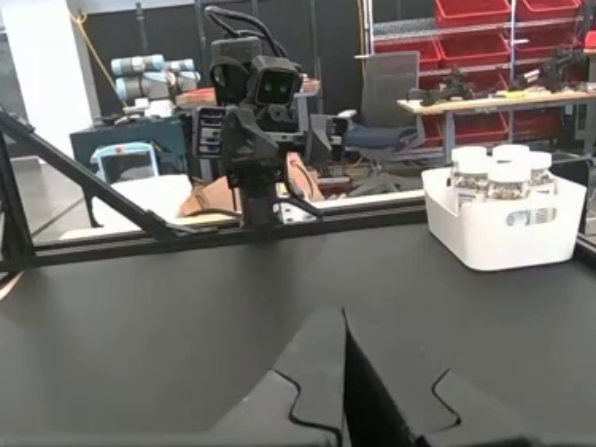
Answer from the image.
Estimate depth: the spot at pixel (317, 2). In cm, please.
421.8 cm
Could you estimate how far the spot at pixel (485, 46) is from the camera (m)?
4.026 m
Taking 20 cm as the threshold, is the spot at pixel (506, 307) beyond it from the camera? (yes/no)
yes
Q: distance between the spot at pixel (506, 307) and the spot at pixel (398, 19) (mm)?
4144 mm
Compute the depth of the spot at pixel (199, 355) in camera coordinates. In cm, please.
47.1 cm
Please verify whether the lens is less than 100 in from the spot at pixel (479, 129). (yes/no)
no
